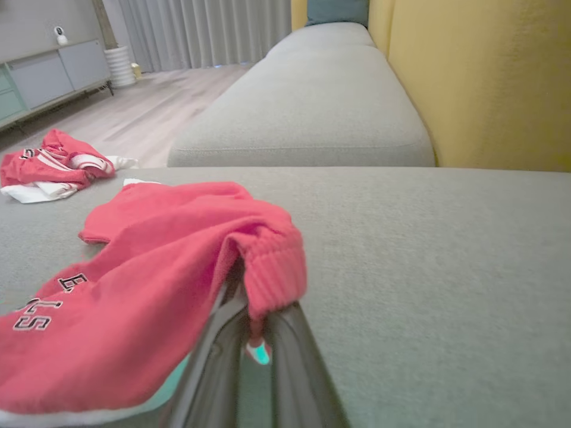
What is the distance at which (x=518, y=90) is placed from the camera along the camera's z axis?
0.440 metres

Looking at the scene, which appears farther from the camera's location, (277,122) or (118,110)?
(118,110)

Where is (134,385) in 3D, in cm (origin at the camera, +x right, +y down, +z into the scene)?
(-6.8, 7.7, 11.9)

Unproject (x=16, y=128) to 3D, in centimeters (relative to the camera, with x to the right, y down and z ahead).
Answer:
(-219.9, -71.9, 218.9)

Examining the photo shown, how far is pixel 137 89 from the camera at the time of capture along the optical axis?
2.978 metres

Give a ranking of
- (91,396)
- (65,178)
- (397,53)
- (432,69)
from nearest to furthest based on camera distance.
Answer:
(91,396)
(65,178)
(432,69)
(397,53)

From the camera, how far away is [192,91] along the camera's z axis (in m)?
2.637

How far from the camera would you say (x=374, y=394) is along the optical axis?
0.168 m

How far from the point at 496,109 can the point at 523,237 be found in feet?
0.922

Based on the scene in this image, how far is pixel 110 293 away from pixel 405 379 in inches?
7.14

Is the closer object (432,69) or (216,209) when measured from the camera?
(216,209)

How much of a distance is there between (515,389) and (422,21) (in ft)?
3.058

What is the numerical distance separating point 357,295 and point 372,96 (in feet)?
2.056

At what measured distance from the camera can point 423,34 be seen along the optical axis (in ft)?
2.639

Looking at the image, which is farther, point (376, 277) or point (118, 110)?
point (118, 110)

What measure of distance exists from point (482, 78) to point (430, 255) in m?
0.371

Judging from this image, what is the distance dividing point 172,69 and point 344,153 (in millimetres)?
3885

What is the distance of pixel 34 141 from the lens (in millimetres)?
1898

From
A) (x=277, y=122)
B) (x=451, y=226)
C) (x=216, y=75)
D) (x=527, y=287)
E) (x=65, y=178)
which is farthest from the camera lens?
(x=216, y=75)

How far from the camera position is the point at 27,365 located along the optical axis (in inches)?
5.88

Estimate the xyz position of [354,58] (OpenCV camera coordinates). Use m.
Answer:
(0.240, -0.549, 1.105)

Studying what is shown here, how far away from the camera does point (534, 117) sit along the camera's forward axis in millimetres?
448

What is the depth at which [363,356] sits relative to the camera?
0.185 metres
